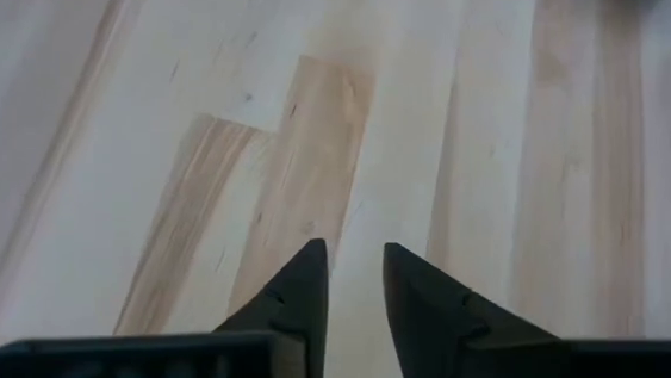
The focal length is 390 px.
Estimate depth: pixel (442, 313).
about 6.7 centimetres

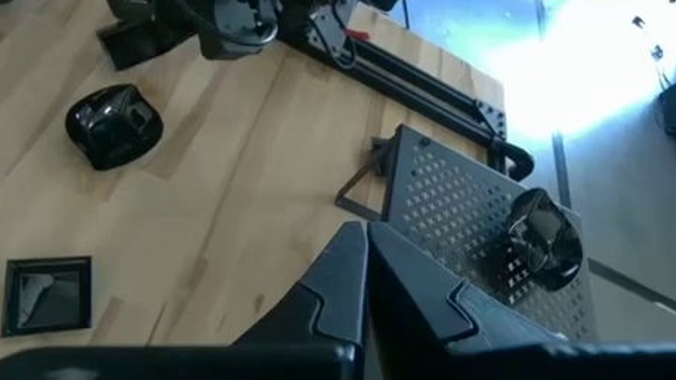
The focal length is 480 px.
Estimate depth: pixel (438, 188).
about 45.1 centimetres

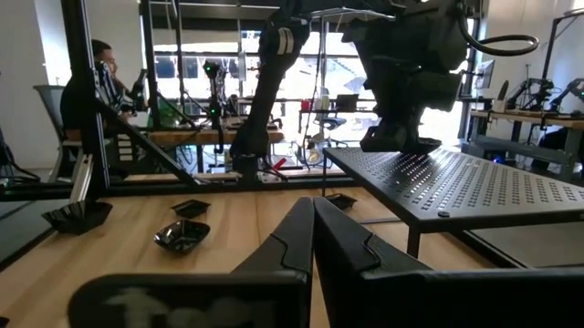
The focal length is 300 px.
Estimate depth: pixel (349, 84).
about 432.1 centimetres

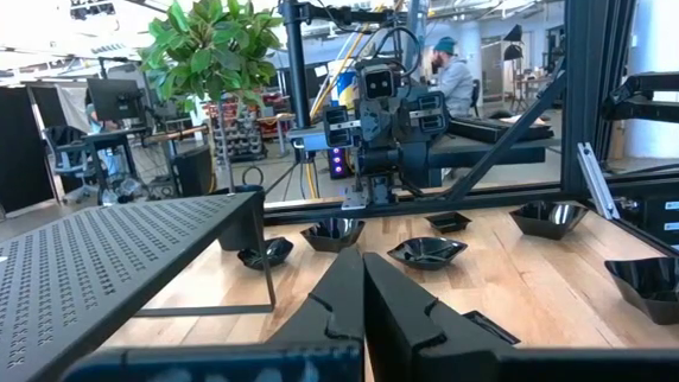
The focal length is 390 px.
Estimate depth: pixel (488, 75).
about 392.5 centimetres

